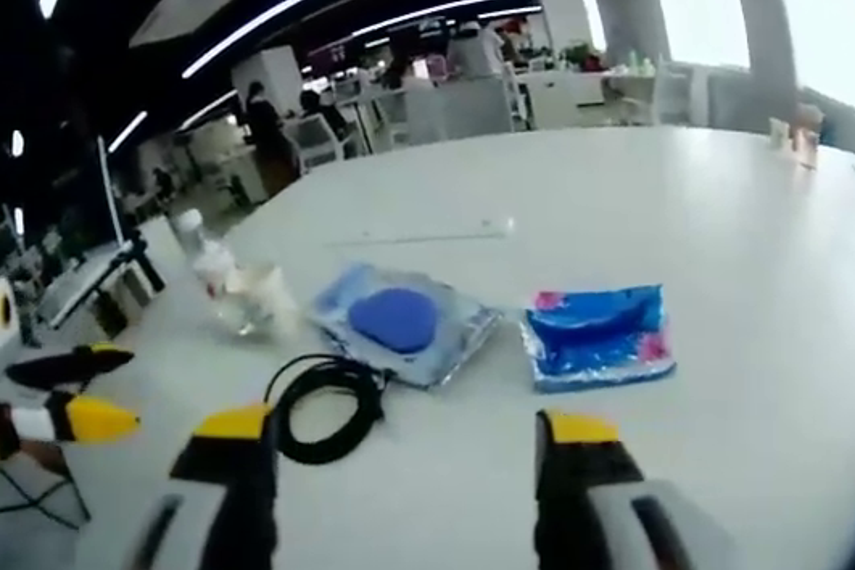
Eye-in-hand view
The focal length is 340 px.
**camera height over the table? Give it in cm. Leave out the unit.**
23.2

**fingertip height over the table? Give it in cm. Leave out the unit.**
11.9

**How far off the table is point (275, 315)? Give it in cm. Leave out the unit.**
3.6

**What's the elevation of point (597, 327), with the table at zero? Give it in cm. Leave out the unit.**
2.3

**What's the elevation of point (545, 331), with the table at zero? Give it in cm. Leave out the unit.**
2.5

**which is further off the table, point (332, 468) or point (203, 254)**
point (203, 254)

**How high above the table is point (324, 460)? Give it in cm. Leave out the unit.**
0.0

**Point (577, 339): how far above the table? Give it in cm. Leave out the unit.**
1.5

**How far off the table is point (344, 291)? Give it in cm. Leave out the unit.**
1.9

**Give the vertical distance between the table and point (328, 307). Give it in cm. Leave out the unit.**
1.5

